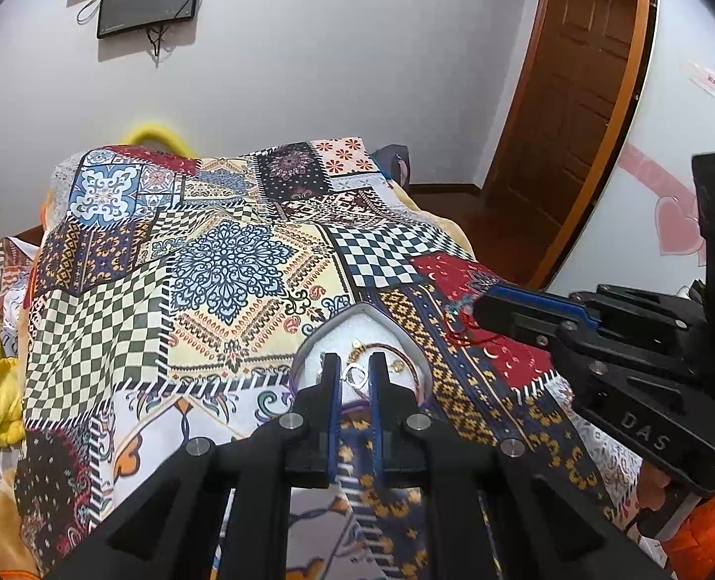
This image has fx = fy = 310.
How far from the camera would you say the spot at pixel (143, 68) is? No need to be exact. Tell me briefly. Estimated at 0.71 meters.
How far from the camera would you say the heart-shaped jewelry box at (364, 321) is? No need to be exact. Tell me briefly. Estimated at 0.24 meters.
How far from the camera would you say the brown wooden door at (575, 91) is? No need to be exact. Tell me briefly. Estimated at 1.12 meters.
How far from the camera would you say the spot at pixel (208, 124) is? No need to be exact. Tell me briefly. Estimated at 1.03 meters.
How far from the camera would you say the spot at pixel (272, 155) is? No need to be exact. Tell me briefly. Estimated at 0.69 meters.
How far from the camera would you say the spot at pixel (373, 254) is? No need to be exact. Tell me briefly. Estimated at 0.34 meters.
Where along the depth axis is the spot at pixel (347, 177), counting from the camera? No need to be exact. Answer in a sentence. I'd estimate 0.64 meters.
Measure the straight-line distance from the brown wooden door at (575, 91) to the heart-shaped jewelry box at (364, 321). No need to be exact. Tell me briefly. roughly 1.90 meters
